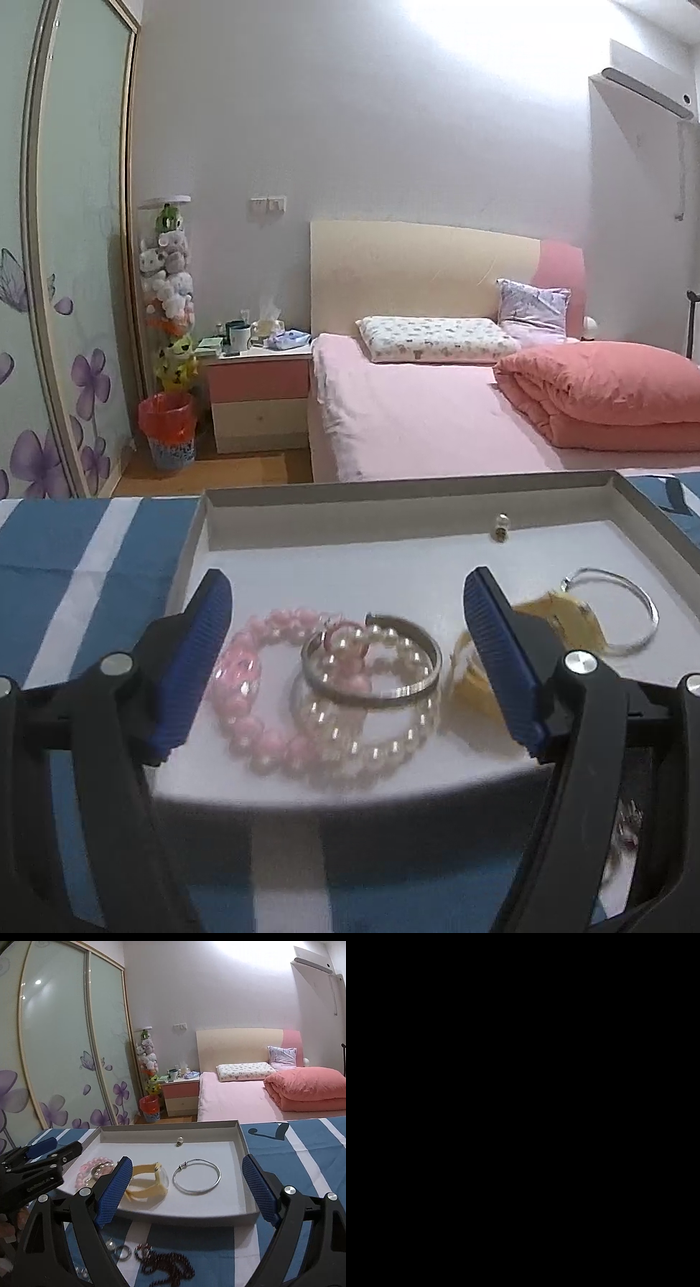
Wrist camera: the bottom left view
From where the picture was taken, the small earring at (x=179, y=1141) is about 32.8 centimetres away.
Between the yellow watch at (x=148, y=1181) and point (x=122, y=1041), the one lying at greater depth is point (x=122, y=1041).
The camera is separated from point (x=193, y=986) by 166.2 centimetres.
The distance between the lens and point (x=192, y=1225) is 15.6 centimetres.
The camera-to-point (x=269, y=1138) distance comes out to 28.7 centimetres.
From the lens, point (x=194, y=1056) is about 207.5 centimetres away.
